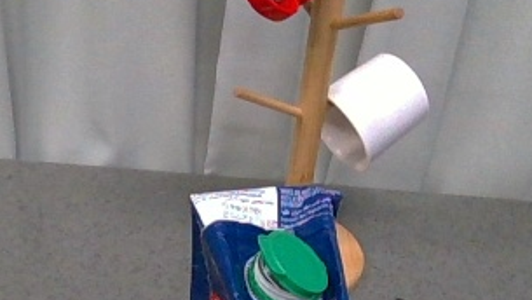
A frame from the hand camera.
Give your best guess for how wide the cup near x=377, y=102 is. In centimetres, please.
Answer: 9 centimetres
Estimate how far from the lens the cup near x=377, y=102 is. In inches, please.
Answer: 20 inches
